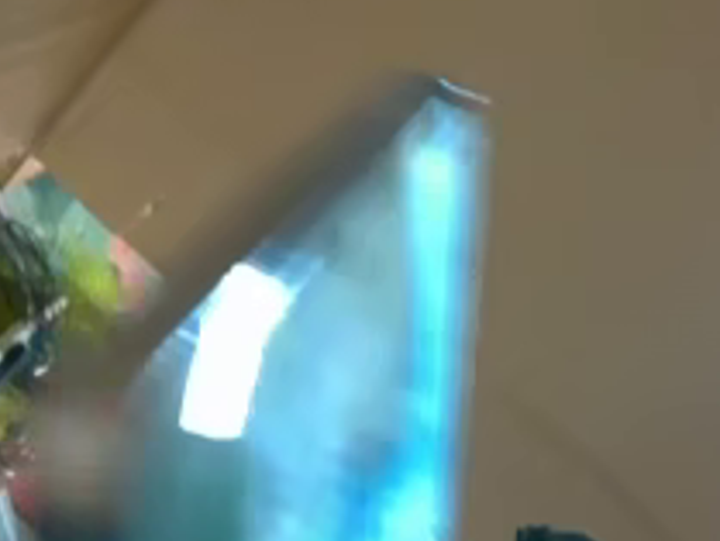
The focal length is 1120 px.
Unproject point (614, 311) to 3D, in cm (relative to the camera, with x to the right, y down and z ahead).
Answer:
(18.1, 2.8, 87.3)

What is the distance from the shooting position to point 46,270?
2387mm

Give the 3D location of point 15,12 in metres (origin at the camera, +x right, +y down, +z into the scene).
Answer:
(-0.193, -0.145, 0.600)

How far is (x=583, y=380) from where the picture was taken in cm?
89.9

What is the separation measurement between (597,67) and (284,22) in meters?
0.222

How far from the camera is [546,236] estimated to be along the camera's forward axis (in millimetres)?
858

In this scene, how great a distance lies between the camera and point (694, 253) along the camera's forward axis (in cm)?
84.3

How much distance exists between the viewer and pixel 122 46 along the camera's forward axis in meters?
0.858

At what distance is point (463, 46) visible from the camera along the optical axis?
812 millimetres

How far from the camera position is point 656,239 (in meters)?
0.845

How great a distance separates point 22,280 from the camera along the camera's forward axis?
2.320m

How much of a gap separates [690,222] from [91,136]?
0.455 metres

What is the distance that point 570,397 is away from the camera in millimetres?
907

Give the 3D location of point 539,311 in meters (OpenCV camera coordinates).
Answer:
(0.129, 0.029, 0.883)
